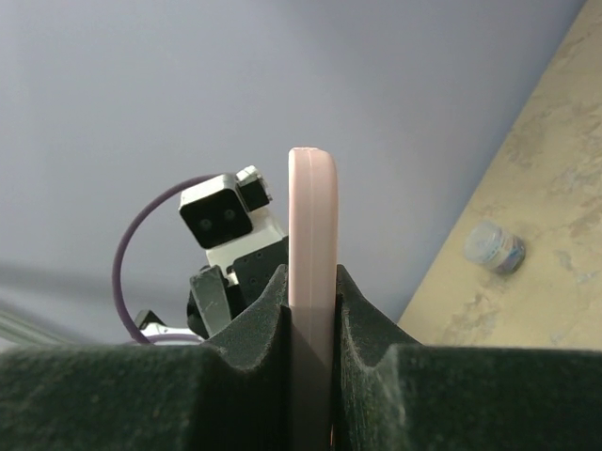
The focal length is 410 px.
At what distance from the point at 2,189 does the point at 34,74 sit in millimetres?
207

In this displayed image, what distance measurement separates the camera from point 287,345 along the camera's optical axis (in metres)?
0.077

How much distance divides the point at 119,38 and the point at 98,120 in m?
0.141

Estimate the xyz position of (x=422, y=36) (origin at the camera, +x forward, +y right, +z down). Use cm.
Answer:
(69.4, 20.9, -32.5)

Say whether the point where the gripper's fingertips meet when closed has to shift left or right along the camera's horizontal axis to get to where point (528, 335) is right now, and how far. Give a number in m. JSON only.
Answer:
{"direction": "right", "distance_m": 0.247}

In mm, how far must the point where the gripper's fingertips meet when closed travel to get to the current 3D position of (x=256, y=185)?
148

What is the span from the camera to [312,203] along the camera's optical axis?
9.8 centimetres

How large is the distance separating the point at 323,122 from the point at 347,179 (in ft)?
0.359

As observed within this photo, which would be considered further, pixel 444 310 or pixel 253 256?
pixel 444 310

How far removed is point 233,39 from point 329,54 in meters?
0.162

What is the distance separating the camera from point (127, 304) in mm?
773

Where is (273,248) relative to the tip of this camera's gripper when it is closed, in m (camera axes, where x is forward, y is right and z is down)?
(0.132, -0.023, -0.002)

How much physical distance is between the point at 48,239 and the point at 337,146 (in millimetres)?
546

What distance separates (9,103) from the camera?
27.70 inches

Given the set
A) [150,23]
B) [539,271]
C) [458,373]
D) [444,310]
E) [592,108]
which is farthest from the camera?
[150,23]

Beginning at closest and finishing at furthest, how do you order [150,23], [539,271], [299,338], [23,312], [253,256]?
[299,338] → [253,256] → [539,271] → [150,23] → [23,312]

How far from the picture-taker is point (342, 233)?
2.475 ft

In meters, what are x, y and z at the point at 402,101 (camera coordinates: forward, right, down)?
(0.712, 0.178, -0.218)

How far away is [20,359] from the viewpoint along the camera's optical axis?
0.036 m

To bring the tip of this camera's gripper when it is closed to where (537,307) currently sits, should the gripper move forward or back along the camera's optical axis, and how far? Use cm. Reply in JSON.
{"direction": "forward", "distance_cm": 29.4}

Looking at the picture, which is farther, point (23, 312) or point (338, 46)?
point (23, 312)

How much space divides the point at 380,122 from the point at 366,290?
312mm

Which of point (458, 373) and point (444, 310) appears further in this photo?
point (444, 310)

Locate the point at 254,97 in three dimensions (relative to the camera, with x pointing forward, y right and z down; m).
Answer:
(0.707, -0.079, -0.220)

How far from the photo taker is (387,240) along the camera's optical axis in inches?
29.78

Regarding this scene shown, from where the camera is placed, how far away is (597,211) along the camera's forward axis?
427 millimetres

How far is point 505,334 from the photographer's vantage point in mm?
471
